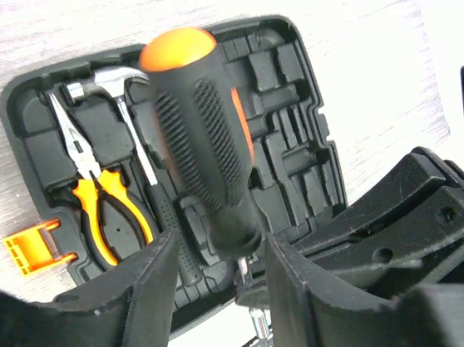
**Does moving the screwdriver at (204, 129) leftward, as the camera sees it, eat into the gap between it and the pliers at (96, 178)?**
yes

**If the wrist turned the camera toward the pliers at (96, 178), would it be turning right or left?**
left

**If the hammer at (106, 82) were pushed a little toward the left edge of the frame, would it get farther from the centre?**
yes

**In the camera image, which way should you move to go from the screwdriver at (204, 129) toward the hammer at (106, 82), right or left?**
left

